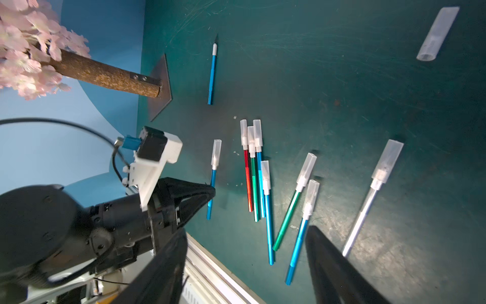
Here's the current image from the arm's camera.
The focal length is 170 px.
**Question:** A point one quarter of the way from the translucent cap seen at column 216, row 146 toward the whitish protective cap seen at column 393, row 147 lies on which side of the translucent cap seen at column 216, row 146, right or left?
Options: right | left
**Answer:** right

**Question:** To slide the translucent cap seen at column 216, row 146 away from the whitish protective cap seen at column 393, row 147, which way do I push it, left or right, from the camera's view?
Options: left | right
**Answer:** left

**Question:** Should the photographer's focus distance for the whitish protective cap seen at column 393, row 147 be set nearer or farther compared with that for the translucent cap seen at column 216, row 146?
Options: farther | nearer
**Answer:** nearer

